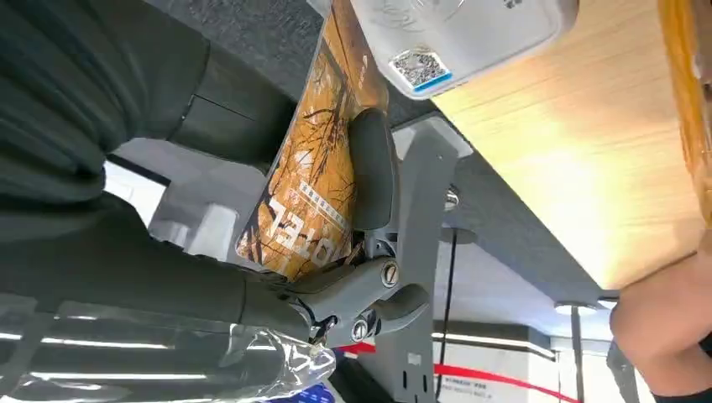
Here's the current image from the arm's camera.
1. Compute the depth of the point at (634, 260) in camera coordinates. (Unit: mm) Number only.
406
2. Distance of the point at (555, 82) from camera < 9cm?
no
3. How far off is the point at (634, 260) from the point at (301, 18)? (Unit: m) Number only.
1.059
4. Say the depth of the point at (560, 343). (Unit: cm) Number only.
521.7
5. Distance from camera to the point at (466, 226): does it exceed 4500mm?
no
